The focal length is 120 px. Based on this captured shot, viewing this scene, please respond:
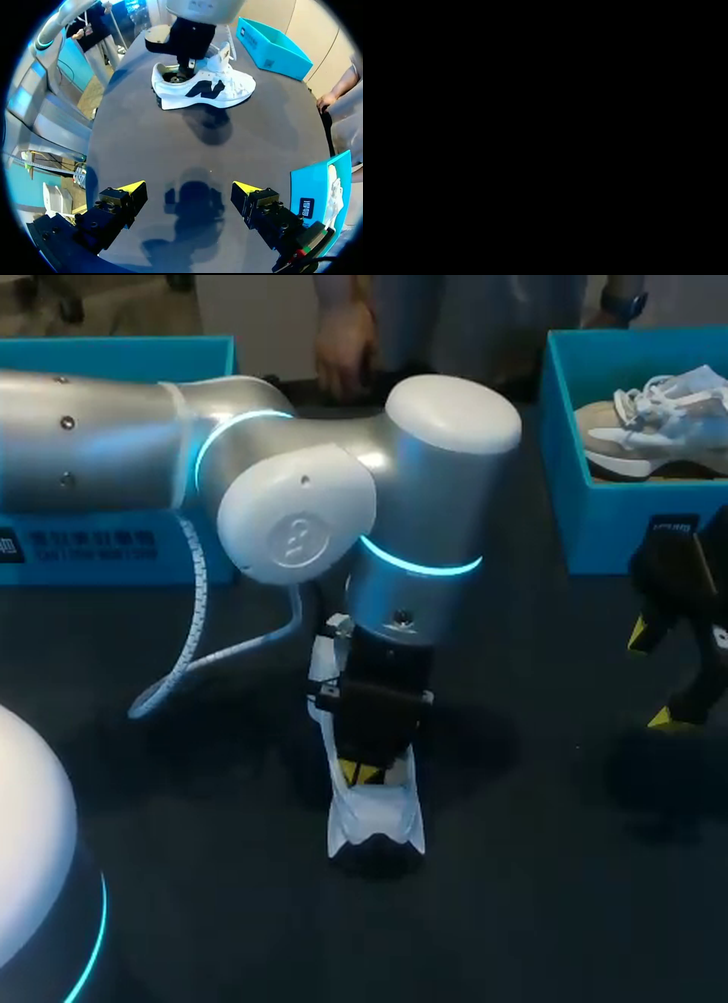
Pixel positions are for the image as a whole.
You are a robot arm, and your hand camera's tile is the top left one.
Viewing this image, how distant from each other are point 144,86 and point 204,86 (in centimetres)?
22.9

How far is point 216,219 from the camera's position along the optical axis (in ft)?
0.753

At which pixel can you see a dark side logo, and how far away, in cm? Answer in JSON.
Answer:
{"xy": [210, 91], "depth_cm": 26.8}

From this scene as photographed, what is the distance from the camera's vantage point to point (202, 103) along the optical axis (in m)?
0.324

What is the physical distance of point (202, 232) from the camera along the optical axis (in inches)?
8.69

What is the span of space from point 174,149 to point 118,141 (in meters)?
0.172

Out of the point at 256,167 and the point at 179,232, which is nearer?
the point at 179,232

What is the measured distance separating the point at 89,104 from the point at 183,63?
2063 millimetres

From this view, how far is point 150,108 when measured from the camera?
330mm

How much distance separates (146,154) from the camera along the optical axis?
0.288 meters

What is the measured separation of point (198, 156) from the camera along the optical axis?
0.279 metres

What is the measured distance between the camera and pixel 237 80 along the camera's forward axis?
26.7 centimetres

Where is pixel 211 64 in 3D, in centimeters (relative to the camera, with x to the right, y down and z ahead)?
(4.7, -15.9, 21.1)

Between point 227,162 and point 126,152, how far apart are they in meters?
0.265

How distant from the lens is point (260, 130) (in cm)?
29.0

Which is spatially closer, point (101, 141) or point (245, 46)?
point (101, 141)

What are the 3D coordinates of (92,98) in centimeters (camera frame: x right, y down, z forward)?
(-162.2, -68.7, 140.8)

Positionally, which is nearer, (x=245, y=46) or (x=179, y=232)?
(x=179, y=232)
